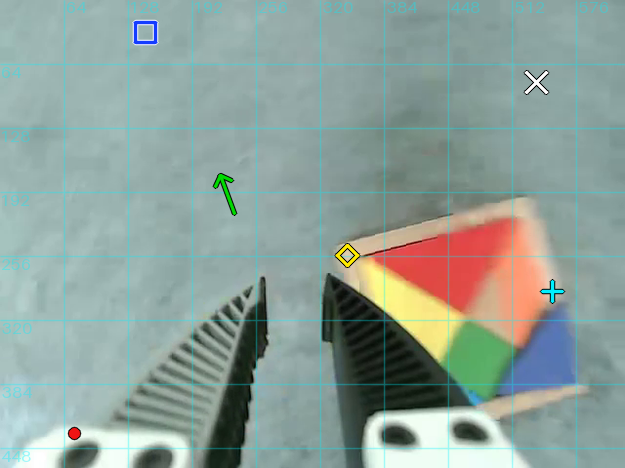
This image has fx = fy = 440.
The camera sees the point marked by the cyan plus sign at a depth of 260 millimetres.
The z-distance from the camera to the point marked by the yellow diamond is 257 millimetres.
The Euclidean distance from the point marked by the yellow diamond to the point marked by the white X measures 163 millimetres.
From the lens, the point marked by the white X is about 278 millimetres away.
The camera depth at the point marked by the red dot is 72 millimetres.
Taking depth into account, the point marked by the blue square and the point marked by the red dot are 256 millimetres apart.
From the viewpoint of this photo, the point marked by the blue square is 267 millimetres away.
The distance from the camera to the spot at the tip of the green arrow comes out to 263 millimetres.
